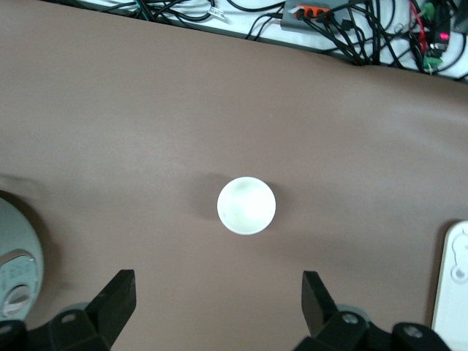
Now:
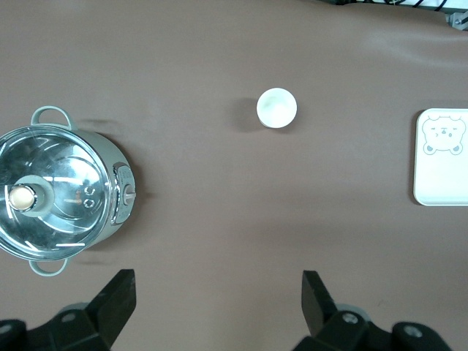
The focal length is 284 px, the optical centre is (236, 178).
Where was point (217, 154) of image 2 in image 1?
[165, 244]
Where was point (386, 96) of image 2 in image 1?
[406, 194]
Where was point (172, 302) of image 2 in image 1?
out of view
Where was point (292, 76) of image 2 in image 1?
[281, 152]
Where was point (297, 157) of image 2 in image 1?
[274, 262]
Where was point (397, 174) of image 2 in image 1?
[409, 303]
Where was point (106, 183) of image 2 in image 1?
out of view
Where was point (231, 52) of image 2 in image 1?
[202, 110]
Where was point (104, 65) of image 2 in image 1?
[32, 106]
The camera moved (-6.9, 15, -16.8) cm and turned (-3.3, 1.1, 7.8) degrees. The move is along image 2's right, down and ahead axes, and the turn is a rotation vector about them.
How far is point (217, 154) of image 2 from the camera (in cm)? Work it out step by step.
In image 1: (165, 244)
Lens distortion: small
With the camera's turn undone = (165, 244) rotated by (3.3, -1.1, -7.8) degrees = (169, 237)
Parallax in y = 237 - 154 = 83 px
Pixels from centre = 237 - 178 = 59 px
Depth = (focal length × move down - pixels from centre × move ahead) / parallax = (284 × 15 - 59 × (-16.8)) / 83 = (4260 - (-991.2)) / 83 = 5251.2 / 83 = 63.3 cm
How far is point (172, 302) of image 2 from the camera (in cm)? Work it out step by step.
In image 1: out of view, so can't triangulate
Depth ≈ 65.0 cm
